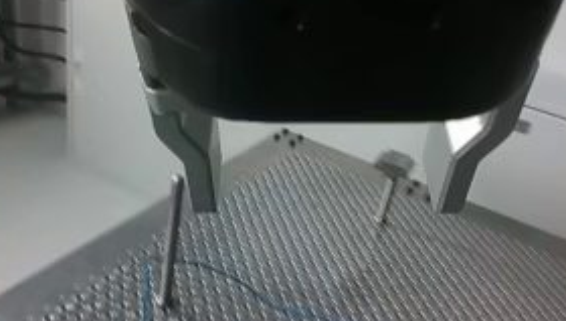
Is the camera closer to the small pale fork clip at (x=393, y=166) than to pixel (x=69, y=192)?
Yep
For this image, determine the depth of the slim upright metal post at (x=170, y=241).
598 mm from the camera.
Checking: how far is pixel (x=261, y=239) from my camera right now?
Estimated at 771 mm.
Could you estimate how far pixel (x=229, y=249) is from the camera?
It's about 740 mm away.
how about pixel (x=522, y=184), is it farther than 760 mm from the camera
Yep
